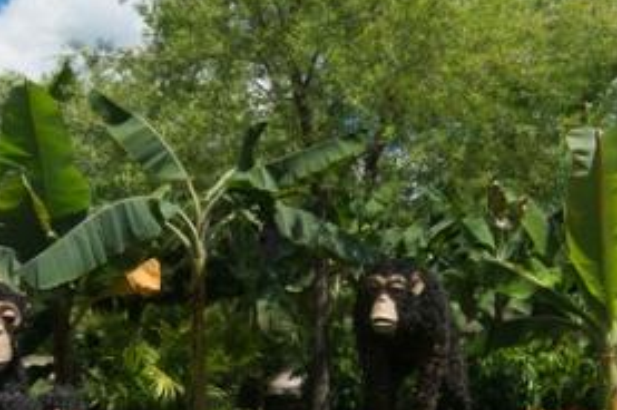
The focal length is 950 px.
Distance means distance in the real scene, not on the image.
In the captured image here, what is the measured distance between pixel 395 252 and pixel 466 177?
44.0 inches

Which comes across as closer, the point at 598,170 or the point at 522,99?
the point at 598,170

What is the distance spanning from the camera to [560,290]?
9408 millimetres

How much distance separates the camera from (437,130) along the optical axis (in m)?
9.35

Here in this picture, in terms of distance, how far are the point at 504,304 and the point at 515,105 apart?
242 cm

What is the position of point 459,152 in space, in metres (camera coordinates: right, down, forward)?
(1.50, -0.51, 9.49)

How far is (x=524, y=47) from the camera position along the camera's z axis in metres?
9.80

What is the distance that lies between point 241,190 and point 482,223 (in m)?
3.33

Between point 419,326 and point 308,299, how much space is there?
2.26 metres

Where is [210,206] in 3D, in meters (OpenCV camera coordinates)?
(-0.76, 0.01, 7.35)

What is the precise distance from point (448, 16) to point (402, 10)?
0.43 m

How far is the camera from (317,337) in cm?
916

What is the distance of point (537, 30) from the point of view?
9778 millimetres

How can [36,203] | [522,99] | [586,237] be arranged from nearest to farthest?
[36,203] → [586,237] → [522,99]

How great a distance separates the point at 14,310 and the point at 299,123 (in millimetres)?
4284

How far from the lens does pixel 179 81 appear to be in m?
9.54

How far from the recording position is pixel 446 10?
8.46 meters

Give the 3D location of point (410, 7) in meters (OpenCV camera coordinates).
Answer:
(0.88, -1.69, 8.35)

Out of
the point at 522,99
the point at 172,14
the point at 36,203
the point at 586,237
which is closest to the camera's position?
the point at 36,203

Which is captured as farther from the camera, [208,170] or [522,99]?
[522,99]

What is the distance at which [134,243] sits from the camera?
661cm

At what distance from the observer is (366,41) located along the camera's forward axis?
8.35 metres

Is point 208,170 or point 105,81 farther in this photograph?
point 105,81
